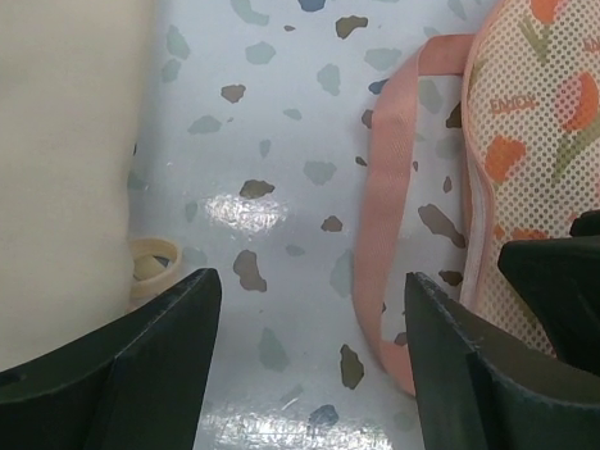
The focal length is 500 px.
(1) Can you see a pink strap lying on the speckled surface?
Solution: Yes, a pink strap is lying on the speckled surface.
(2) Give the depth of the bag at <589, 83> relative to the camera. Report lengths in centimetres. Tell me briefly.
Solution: The distance between the lens and the bag at <589, 83> is 22.0 centimetres.
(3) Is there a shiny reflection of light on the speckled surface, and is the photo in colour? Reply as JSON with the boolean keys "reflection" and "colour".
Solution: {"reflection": true, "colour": true}
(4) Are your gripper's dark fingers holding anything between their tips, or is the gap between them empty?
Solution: Empty, nothing held
